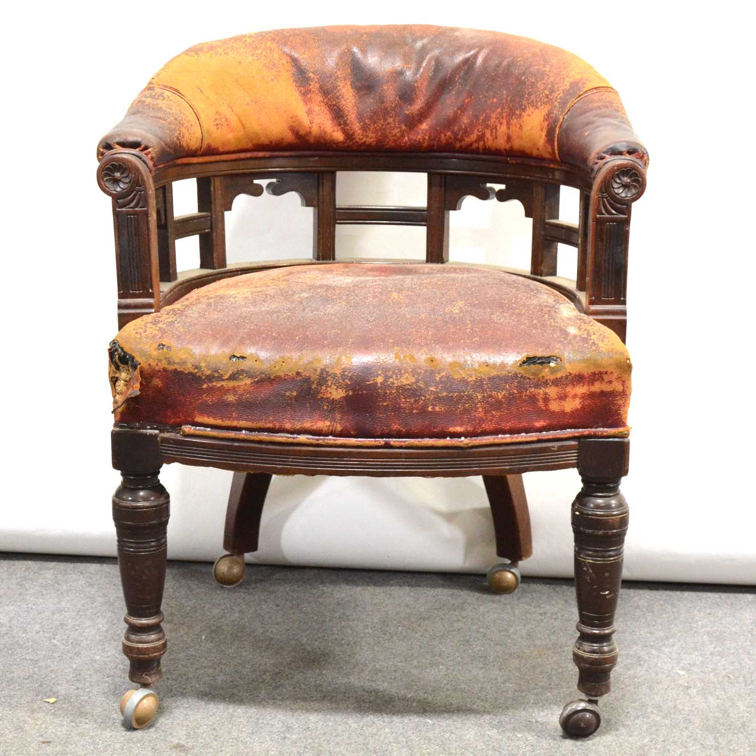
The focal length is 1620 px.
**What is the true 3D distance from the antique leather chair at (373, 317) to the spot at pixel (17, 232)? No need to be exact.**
0.8 m.

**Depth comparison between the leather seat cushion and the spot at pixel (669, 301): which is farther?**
The spot at pixel (669, 301).

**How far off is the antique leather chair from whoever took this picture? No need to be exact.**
1.7 m.

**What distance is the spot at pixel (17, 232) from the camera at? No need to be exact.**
2.3 m.

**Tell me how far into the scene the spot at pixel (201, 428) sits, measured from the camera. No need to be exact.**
1.7 m.

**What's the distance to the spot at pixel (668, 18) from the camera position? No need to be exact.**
2.2 m.

